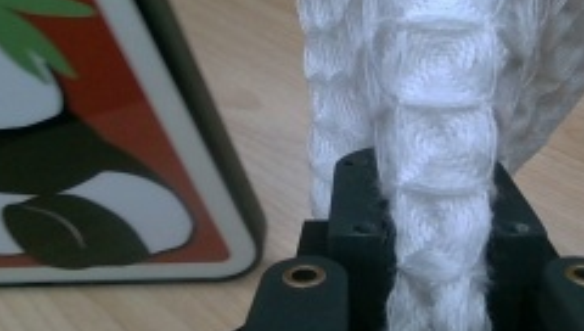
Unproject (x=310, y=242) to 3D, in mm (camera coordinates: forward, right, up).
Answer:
(84, 3, -12)

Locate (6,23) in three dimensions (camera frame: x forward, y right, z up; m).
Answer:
(0.139, -0.068, 0.035)

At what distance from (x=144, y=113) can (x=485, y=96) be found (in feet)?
0.353

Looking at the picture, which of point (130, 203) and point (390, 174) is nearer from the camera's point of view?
point (390, 174)

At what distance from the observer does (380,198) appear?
0.277ft

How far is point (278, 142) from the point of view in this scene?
243 mm

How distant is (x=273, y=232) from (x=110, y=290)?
2.85 inches

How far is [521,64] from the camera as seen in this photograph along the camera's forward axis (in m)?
0.079

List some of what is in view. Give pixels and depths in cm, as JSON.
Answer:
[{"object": "cloth", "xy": [451, 57], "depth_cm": 7.1}]

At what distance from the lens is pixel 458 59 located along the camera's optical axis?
0.234 feet

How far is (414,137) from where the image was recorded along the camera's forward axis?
0.074m

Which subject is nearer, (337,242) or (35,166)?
(337,242)

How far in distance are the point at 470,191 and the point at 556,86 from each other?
39mm

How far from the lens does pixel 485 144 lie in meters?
0.072

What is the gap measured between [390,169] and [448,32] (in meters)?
0.021

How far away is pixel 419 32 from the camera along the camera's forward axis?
0.237ft

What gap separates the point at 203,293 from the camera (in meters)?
0.221

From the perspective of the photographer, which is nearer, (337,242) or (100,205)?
(337,242)
